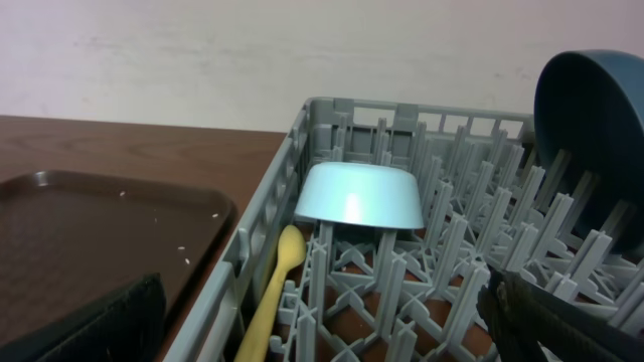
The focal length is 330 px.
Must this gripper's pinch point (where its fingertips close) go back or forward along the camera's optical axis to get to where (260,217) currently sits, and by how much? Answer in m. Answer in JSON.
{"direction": "forward", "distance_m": 0.152}

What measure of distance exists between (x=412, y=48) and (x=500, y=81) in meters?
0.16

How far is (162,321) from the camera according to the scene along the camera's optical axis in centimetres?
9.7

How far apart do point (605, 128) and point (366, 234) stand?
0.872 ft

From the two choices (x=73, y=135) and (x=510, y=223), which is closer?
(x=510, y=223)

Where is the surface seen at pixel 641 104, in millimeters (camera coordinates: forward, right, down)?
(234, 233, -55)

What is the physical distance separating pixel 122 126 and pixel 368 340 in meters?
0.59

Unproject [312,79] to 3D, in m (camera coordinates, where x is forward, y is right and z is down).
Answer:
(0.566, -0.011, -0.173)

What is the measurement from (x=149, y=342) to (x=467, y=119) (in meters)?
0.52

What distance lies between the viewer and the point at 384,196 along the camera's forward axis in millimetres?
256

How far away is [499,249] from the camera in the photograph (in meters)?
0.34

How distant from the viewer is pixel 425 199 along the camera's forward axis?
1.216 feet

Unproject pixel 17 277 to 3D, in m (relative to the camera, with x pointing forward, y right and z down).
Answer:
(0.296, -0.276, 0.089)

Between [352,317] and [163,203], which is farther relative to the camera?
[163,203]

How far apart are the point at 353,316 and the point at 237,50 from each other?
461 mm

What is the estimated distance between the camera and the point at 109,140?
0.56 meters

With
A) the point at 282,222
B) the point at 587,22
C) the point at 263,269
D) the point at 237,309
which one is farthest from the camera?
the point at 587,22

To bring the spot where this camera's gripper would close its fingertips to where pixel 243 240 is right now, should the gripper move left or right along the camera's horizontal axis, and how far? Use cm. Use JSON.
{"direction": "left", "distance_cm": 5.2}

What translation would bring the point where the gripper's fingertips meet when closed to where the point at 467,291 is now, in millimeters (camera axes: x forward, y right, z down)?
(123, 100, 40)

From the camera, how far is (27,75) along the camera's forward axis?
0.59 metres

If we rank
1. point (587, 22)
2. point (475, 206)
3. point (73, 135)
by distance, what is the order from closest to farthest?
point (475, 206) → point (587, 22) → point (73, 135)

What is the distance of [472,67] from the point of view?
543mm

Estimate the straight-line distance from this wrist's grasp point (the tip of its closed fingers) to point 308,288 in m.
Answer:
0.21

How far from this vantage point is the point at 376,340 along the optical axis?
254mm

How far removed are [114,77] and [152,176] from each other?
25.4cm

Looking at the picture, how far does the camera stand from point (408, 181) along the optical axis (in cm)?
27.6

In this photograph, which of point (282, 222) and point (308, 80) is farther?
point (308, 80)
